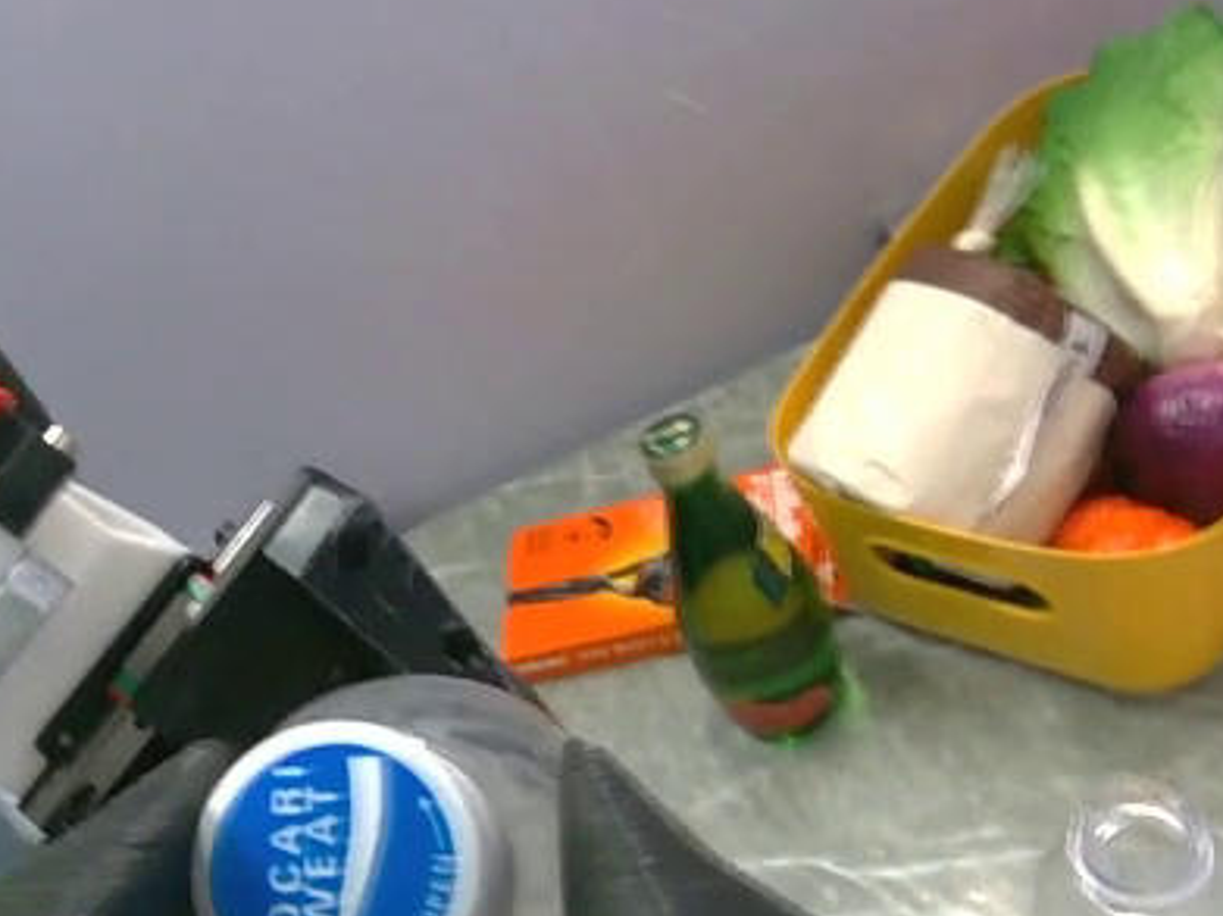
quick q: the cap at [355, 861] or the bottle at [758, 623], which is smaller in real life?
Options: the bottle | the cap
the cap
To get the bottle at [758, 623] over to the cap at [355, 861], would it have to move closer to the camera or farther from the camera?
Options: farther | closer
closer
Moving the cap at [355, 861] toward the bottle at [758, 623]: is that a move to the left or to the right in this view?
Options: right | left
right
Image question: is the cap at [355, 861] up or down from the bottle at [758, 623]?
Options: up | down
down
